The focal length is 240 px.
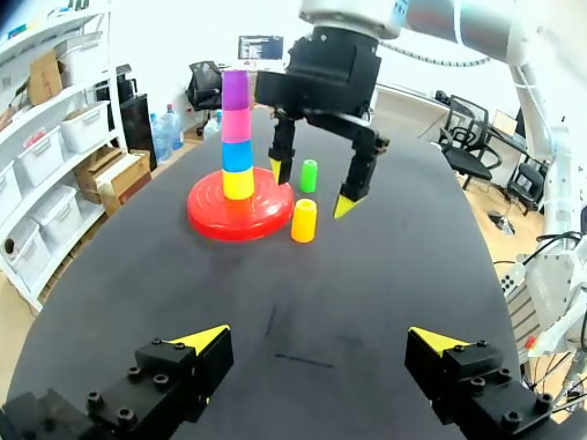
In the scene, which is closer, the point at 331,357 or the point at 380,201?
the point at 331,357

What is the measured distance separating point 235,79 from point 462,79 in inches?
108.09

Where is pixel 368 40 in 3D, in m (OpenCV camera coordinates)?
(0.054, -0.153, 0.157)

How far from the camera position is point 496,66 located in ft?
5.015

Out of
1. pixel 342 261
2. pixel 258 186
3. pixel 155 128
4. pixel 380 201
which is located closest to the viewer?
pixel 342 261

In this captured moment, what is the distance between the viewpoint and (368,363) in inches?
8.00

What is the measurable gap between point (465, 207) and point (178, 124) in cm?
245.6

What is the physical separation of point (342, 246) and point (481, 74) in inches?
111.49

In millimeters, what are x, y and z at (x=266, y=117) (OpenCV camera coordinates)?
(-107, -371, 824)

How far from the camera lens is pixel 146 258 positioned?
0.990 ft

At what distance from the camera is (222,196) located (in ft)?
1.223

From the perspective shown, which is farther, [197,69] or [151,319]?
[197,69]

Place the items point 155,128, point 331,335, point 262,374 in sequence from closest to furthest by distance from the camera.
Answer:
point 262,374 → point 331,335 → point 155,128

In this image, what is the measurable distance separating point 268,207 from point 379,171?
30.8 centimetres

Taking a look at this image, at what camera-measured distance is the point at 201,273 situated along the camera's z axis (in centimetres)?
28.9

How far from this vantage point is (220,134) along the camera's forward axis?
0.674m

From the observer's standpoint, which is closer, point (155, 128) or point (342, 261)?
point (342, 261)

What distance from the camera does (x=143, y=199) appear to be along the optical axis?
0.413 metres

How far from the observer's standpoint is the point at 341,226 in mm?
367

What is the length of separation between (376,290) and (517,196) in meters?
2.581

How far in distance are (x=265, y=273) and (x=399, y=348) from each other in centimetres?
18.0

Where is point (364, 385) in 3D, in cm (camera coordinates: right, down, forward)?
(6.2, 15.6, 18.5)

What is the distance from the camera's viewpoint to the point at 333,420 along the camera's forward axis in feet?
0.519
